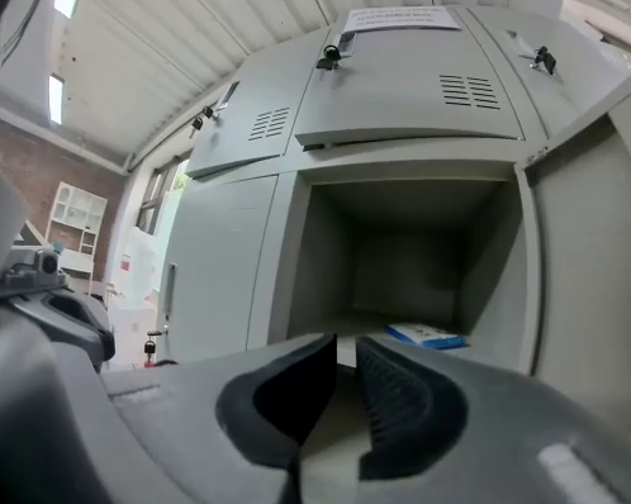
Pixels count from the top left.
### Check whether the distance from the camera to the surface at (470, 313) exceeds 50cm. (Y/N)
N

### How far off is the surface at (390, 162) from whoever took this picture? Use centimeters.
17.8

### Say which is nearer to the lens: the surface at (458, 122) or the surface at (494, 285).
surface at (458, 122)

